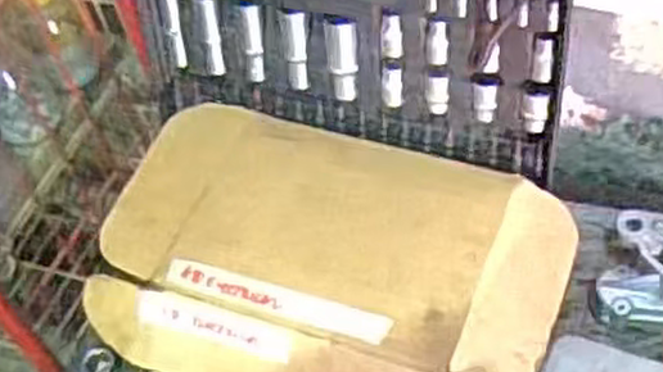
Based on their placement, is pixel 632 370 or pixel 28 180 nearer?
pixel 632 370

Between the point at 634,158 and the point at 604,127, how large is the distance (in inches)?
1.80

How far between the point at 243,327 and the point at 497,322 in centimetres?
20.2

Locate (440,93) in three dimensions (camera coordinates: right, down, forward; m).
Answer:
(0.095, -0.081, 0.847)

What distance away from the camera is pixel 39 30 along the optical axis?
2.997ft

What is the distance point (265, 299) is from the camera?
2.579 ft

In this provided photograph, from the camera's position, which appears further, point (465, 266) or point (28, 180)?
point (28, 180)

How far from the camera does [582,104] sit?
3.036 feet

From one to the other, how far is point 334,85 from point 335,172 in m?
0.079

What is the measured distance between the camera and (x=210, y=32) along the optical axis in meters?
0.898

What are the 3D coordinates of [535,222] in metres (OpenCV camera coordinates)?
(0.171, 0.031, 0.805)

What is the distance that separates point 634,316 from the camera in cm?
84.2

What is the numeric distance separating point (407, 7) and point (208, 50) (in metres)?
0.208

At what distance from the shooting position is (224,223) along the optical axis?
0.843 metres

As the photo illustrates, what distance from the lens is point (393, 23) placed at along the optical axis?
0.820m

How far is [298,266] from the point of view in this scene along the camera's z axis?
803 millimetres

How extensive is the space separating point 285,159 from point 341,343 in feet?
0.640

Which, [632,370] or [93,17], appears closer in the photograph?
[632,370]

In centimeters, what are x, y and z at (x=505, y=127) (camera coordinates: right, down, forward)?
(15.3, -5.2, 84.9)

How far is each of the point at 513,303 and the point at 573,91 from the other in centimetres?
25.7

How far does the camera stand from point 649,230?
0.846 meters
